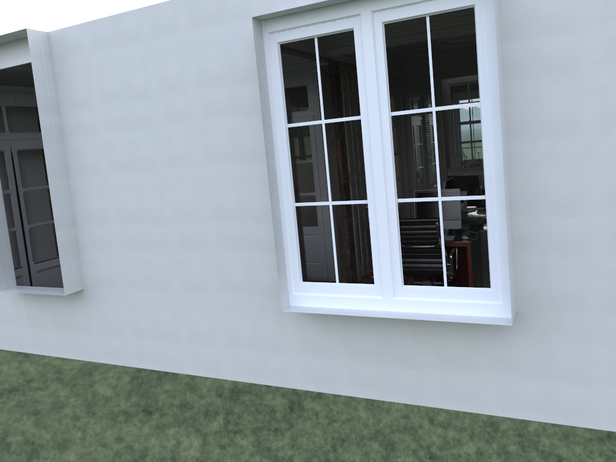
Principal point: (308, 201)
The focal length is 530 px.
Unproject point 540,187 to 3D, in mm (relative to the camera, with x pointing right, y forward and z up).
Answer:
(1356, 3107, 81)

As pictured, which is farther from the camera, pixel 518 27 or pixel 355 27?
pixel 355 27

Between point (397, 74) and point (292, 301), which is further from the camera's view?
point (397, 74)

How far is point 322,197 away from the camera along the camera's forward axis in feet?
22.6

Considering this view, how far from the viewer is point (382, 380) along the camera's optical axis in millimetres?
3716

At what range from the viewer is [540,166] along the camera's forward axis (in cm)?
309

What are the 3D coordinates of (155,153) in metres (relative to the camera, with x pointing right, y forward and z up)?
(-1.24, 4.33, 0.39)

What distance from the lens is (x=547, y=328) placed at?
3.20 metres

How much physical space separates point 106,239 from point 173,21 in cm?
197

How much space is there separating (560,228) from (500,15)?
128 centimetres

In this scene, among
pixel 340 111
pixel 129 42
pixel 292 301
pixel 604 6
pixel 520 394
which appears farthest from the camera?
pixel 340 111

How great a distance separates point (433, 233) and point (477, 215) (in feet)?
6.25

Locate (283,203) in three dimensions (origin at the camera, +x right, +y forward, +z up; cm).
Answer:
(-17, 371, -2)

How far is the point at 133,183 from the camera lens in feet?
14.7

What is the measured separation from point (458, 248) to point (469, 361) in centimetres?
290

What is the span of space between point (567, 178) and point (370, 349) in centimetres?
171

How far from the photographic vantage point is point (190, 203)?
4235 millimetres

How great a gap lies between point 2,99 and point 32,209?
4.67 ft

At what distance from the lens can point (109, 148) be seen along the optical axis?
14.9ft

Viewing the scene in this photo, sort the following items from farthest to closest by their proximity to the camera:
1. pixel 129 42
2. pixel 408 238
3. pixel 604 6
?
pixel 408 238
pixel 129 42
pixel 604 6

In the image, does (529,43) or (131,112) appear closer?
(529,43)

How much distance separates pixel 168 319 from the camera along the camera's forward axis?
4.51 meters

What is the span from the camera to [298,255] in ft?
12.3
